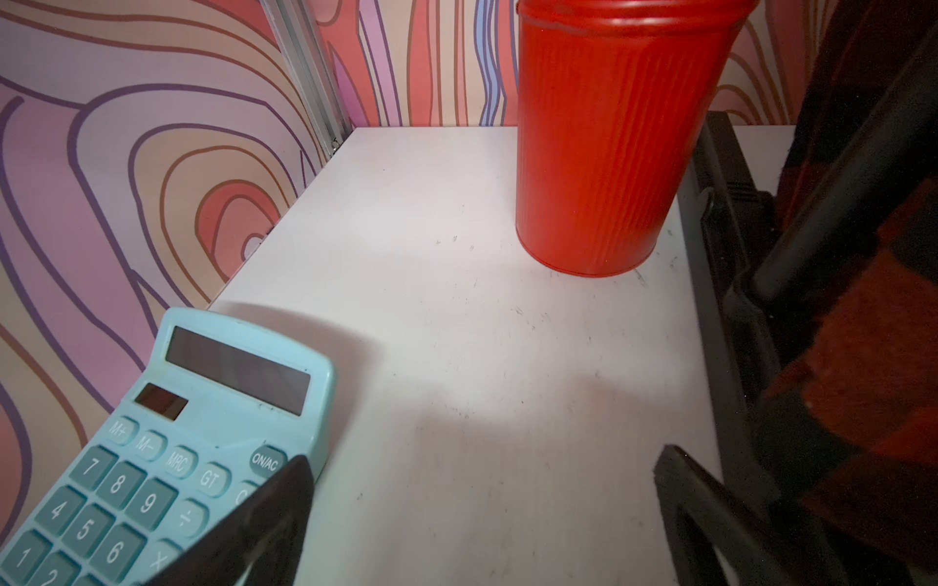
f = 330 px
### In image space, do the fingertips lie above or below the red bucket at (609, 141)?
below

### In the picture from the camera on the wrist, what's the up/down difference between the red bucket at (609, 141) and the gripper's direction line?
up 75 millimetres

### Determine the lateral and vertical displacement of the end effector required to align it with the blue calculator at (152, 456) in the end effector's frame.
left 148 millimetres / down 45 millimetres

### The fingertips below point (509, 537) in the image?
no

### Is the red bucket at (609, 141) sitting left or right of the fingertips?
right

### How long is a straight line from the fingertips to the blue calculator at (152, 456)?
160 millimetres

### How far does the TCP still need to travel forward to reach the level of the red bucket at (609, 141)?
113 millimetres

